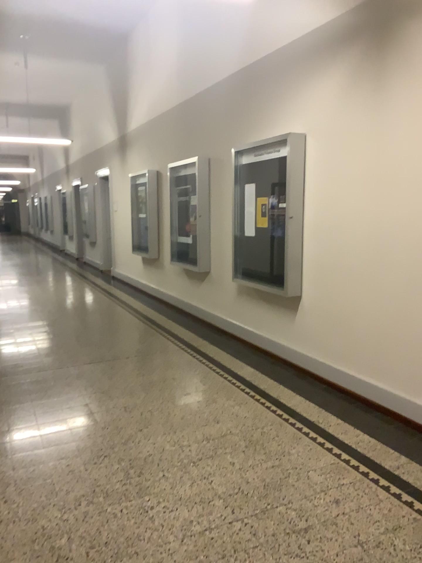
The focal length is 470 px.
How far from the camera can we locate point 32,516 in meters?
2.37

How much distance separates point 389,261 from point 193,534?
227 centimetres

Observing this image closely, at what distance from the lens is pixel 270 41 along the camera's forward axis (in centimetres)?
451

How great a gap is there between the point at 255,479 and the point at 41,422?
165 centimetres

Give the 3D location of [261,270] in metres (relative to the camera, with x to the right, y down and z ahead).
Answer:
(0.53, -0.05, 4.88)

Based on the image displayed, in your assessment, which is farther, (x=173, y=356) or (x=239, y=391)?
(x=173, y=356)

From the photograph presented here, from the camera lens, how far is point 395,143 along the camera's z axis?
3.29 m

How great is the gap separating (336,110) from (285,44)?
105 centimetres

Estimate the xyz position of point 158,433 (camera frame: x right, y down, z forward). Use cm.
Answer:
(-36, 108, 322)

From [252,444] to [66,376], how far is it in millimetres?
2051

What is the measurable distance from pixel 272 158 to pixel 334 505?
3191 millimetres

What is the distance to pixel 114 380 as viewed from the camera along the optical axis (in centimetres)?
423

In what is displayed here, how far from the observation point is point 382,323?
3.54m

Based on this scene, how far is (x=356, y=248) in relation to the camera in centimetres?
374

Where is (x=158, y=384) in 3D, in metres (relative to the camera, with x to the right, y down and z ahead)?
(-0.46, 0.96, 4.13)

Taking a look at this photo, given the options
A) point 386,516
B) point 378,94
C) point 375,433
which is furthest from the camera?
point 378,94

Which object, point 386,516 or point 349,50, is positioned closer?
point 386,516

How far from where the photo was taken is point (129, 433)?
10.6 ft

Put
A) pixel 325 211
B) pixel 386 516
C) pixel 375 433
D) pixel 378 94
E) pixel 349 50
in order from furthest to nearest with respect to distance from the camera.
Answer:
1. pixel 325 211
2. pixel 349 50
3. pixel 378 94
4. pixel 375 433
5. pixel 386 516

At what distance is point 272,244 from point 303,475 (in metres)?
2.47

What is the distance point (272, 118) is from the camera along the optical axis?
15.1ft

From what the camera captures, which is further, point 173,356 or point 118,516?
point 173,356

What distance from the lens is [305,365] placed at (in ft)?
14.5
